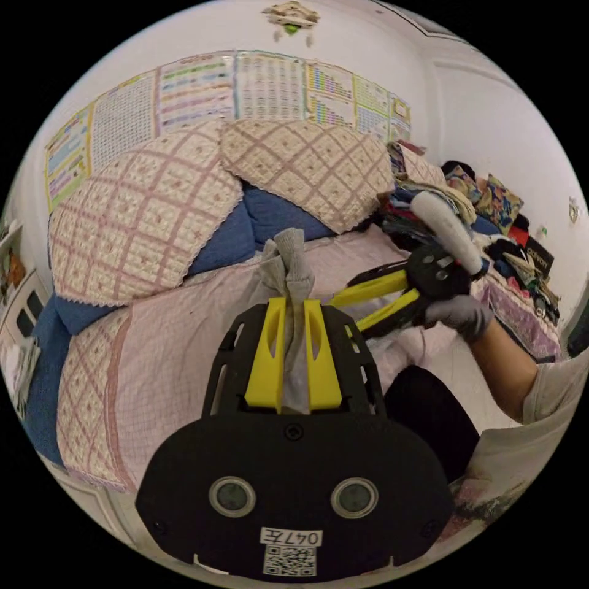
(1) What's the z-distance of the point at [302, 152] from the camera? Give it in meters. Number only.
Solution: 0.854
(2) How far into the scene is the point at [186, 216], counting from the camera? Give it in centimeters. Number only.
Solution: 71.5
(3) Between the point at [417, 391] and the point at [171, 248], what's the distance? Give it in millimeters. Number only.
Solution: 1175
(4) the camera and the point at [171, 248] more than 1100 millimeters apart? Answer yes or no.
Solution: No.
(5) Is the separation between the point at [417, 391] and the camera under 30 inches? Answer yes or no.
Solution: Yes.
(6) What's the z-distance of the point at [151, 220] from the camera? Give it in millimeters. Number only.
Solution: 629
